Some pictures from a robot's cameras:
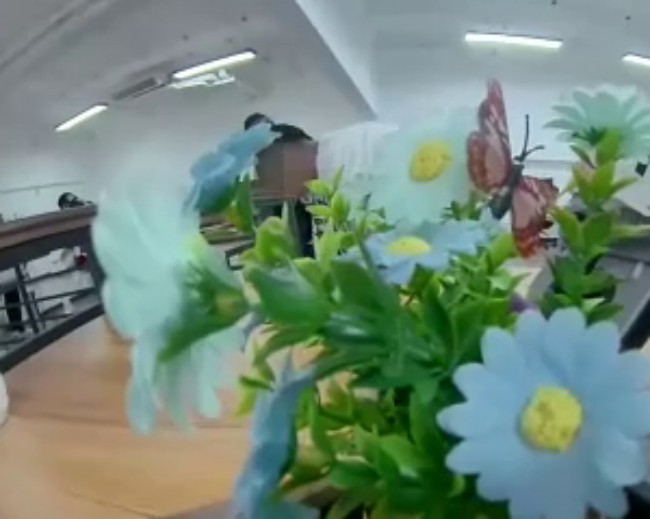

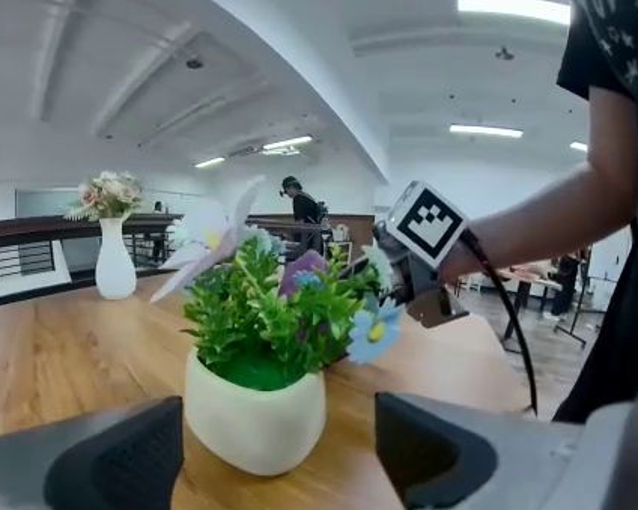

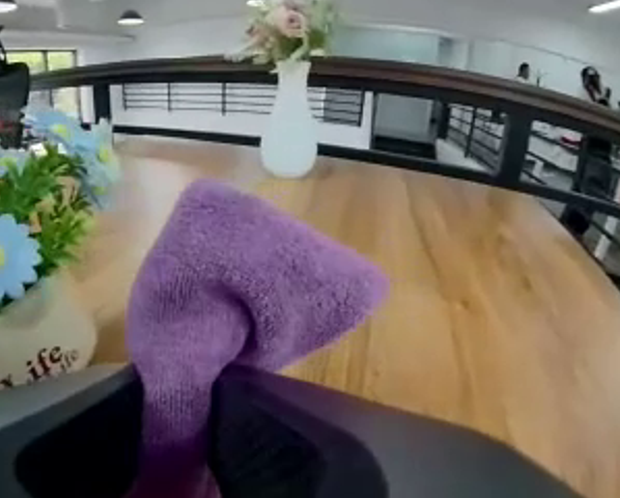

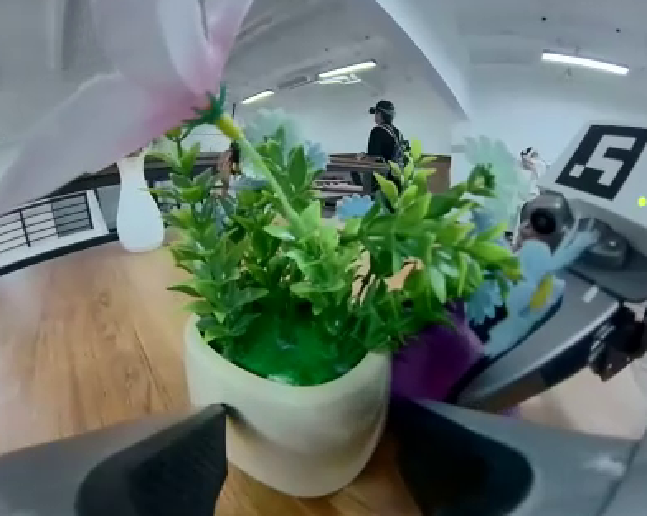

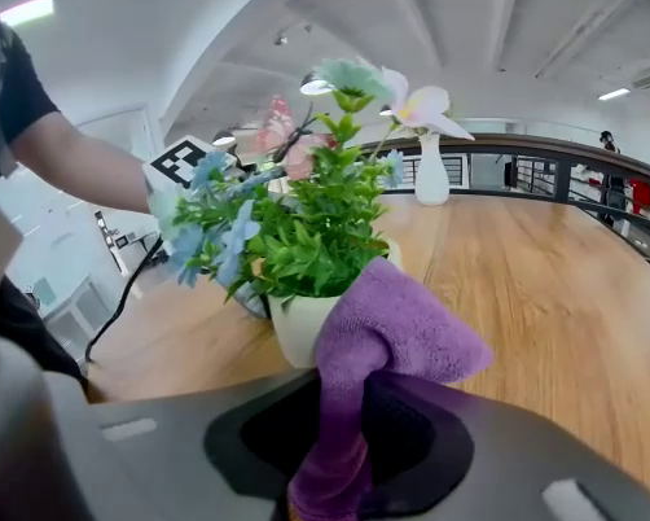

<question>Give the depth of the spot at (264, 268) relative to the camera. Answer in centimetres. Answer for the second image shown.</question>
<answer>15.9 cm</answer>
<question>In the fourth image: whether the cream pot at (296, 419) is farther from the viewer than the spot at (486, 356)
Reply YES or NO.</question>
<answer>NO</answer>
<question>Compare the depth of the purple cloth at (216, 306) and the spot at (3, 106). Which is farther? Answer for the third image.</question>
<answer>The spot at (3, 106)</answer>
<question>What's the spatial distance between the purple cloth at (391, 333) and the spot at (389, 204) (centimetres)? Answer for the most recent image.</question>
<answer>58.1 cm</answer>
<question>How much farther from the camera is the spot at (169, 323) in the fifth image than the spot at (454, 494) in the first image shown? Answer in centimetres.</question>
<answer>18.4 cm</answer>
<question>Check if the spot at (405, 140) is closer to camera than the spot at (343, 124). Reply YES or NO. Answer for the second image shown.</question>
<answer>NO</answer>
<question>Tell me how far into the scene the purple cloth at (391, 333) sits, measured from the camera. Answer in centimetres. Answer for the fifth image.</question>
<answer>8.8 cm</answer>
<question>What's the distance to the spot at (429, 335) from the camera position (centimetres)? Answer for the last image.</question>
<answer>8.5 cm</answer>
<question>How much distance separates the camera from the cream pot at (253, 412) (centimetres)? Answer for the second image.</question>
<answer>12.0 cm</answer>
